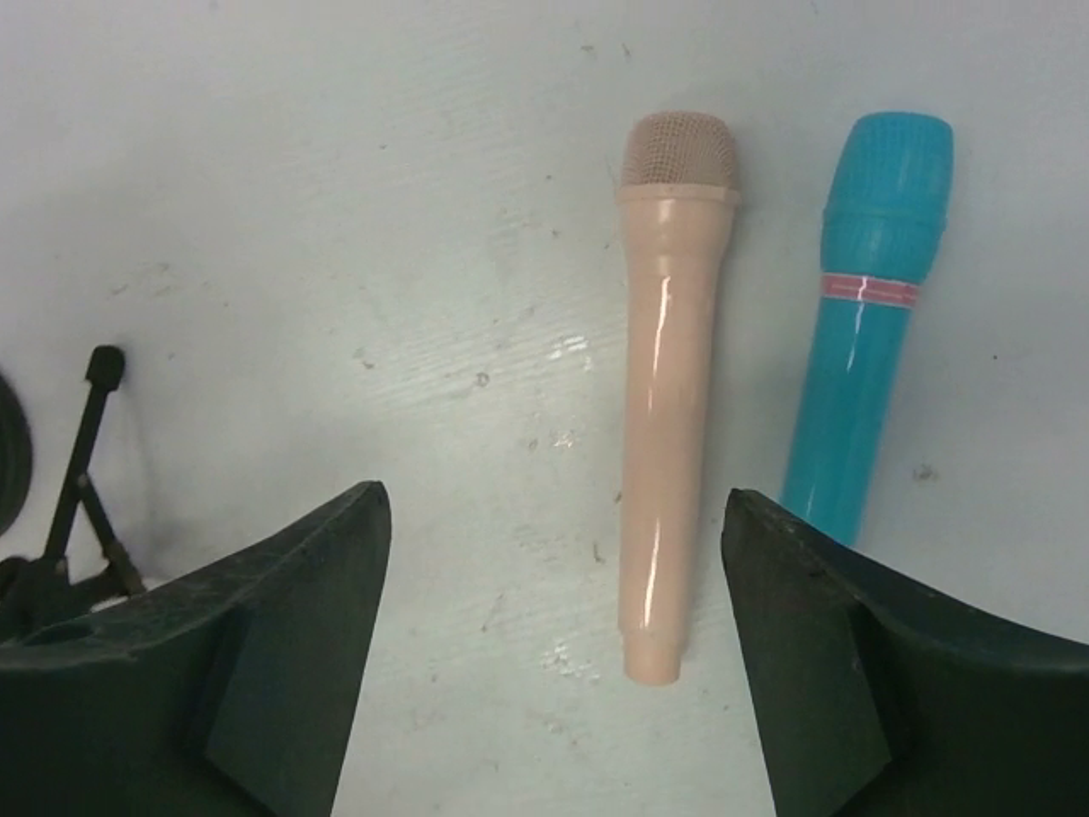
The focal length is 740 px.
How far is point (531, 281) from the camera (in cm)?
33.3
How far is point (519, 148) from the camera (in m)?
0.328
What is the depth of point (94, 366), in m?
0.353
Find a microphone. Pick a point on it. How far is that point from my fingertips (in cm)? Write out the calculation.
Where the fingertips would meet: at (554, 498), depth ≈ 14.9 cm
Microphone: at (678, 196), depth ≈ 27.6 cm
Ahead = object depth − fingertip depth = 27.6 − 14.9 = 12.7 cm
Right of the fingertips ≈ 4.3 cm
Down from the fingertips ≈ -9.7 cm
Straight-line distance = √(ahead² + right² + down²) = √(12.7² + 4.3² + (-9.7)²) = 16.5 cm
